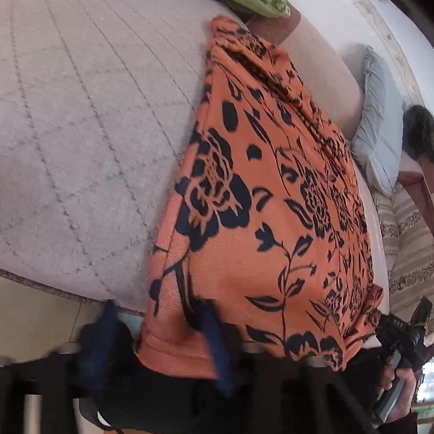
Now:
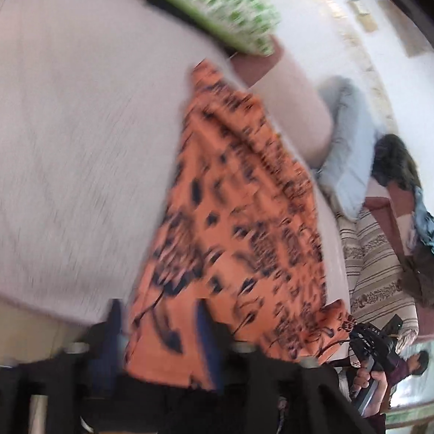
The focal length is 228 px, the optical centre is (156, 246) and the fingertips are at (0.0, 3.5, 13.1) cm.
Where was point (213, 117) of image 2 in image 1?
[239, 57]
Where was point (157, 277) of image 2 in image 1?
[184, 216]
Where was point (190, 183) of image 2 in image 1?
[220, 104]
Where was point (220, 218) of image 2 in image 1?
[263, 153]
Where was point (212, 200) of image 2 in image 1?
[250, 130]
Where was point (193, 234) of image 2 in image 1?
[230, 165]
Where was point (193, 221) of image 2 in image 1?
[228, 148]
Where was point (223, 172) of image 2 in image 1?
[259, 106]
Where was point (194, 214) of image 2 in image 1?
[229, 140]
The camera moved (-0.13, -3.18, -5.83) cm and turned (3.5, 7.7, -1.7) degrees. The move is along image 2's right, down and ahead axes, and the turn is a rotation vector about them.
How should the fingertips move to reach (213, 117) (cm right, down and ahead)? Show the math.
In image 1: (239, 57)
Lens distortion: too large to triangulate
Depth: about 26.7 cm
Right of the camera: about 7.7 cm
Down from the camera: about -17.7 cm
Offset = (right, down, depth) - fingertips = (7.7, -17.7, 26.7) - (0.0, 3.5, 13.1) = (7.7, -21.2, 13.6) cm
If I closed now, would that point be between the fingertips? no
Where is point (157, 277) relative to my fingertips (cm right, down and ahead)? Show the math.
In image 1: (184, 216)
Lens distortion: small
Corrected for the turn = (184, 216) rotated by (-3.5, -7.7, 1.7) degrees = (154, 231)
Parallax in y = 231 - 277 = -46 px
Pixels from centre = 231 - 246 = -15 px
Depth = (focal length * move down - pixels from centre * move ahead) / parallax = (228 * (-3.18) - (-15) * (-5.83)) / (-46) = (-725.04 - 87.45) / (-46) = -812.49 / (-46) = 17.7 cm
Right of the camera = (x - centre x) * depth / focal length = (157 - 156) * 17.7 / 228 = 0.1 cm
Down from the camera = (y - centre y) * depth / focal length = (277 - 246) * 17.7 / 228 = 2.4 cm
Offset = (right, down, depth) - fingertips = (0.1, 2.4, 17.7) - (0.0, 3.5, 13.1) = (0.1, -1.1, 4.6) cm
If I closed now, would that point be between the fingertips? no
